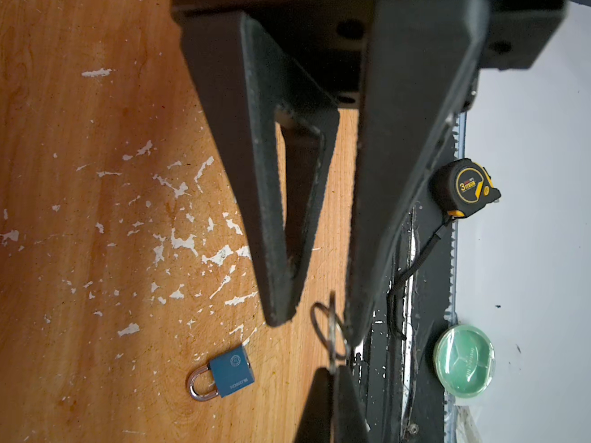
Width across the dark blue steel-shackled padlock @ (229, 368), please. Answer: Roughly 3.8 centimeters.
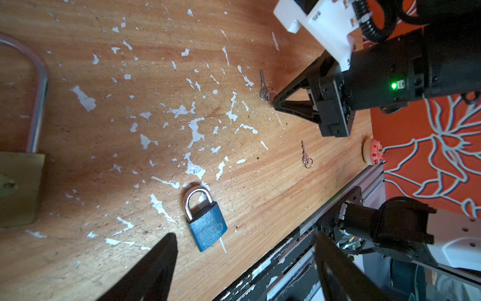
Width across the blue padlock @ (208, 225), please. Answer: Roughly 3.6 centimeters.
